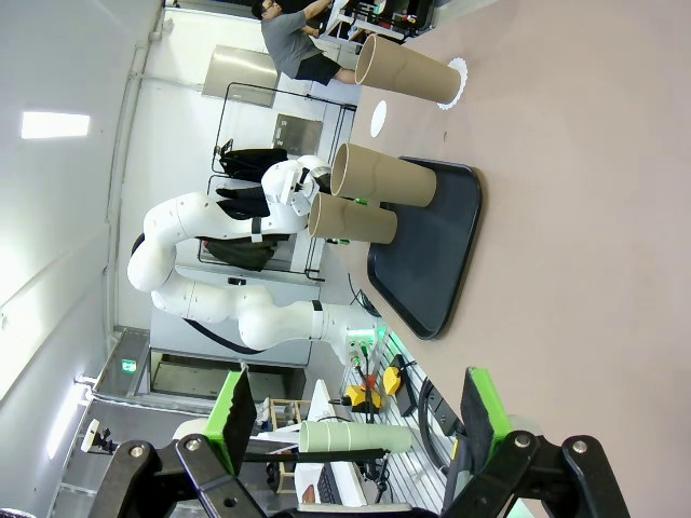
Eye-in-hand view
Between the bare coaster @ (x=378, y=118) and the spot at (x=459, y=141), the lens is nearest to the spot at (x=459, y=141).
Between the spot at (x=100, y=198) and the spot at (x=617, y=119), the lens is nearest to the spot at (x=617, y=119).
Between the spot at (x=143, y=159) and the spot at (x=56, y=417), the lens is nearest to the spot at (x=56, y=417).
Between the spot at (x=195, y=131) and the spot at (x=405, y=243), the lens is nearest to the spot at (x=405, y=243).
The distance of the spot at (x=405, y=243) from the spot at (x=617, y=119) is about 0.45 meters.
